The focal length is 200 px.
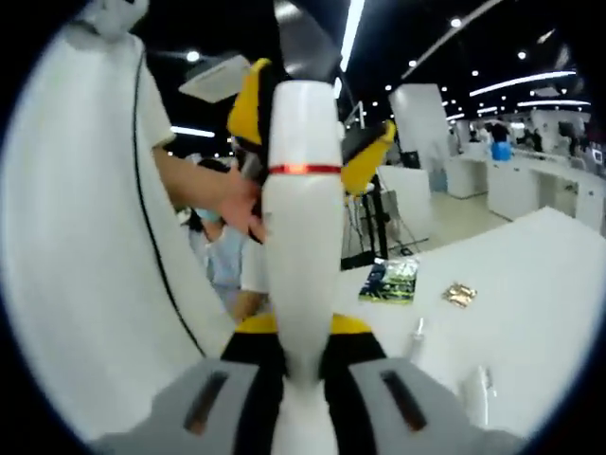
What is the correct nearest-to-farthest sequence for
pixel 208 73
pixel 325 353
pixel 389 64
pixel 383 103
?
1. pixel 325 353
2. pixel 208 73
3. pixel 389 64
4. pixel 383 103

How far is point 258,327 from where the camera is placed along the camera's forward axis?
3.50 inches

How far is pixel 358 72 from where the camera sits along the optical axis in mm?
3125

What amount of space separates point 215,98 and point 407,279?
3225 mm

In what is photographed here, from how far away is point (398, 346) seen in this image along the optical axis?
0.789ft

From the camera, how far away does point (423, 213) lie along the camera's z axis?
1802 millimetres

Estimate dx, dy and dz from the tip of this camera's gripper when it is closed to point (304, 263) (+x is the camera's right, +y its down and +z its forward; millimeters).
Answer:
(-11, -44, -69)

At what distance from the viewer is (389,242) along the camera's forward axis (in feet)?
6.497

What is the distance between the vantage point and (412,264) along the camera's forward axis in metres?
0.427

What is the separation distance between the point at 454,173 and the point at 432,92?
7.274ft

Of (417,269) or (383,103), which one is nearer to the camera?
(417,269)

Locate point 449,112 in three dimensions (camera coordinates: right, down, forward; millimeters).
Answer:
(3710, -2879, 3427)

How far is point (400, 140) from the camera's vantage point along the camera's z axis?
4.246 meters

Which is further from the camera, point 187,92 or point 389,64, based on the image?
point 389,64

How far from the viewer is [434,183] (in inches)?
137.12

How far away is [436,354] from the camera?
0.639 ft

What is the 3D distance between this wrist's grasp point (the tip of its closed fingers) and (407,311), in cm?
27.1

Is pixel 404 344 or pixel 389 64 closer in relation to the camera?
pixel 404 344

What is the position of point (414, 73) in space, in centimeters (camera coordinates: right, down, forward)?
(243.3, -335.0, 290.1)

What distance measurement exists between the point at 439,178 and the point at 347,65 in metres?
2.790

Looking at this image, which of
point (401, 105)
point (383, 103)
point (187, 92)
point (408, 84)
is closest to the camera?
point (187, 92)

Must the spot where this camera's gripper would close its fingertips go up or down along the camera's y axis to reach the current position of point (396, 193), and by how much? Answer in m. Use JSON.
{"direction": "up", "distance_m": 0.356}

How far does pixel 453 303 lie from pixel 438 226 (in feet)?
7.669

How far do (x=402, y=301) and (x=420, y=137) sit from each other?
14.624 feet

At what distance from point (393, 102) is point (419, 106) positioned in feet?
2.602

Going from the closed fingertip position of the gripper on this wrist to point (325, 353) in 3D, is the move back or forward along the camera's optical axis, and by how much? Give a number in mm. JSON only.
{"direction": "back", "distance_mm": 56}

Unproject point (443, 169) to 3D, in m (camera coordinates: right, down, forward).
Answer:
(2.738, -1.093, 3.083)
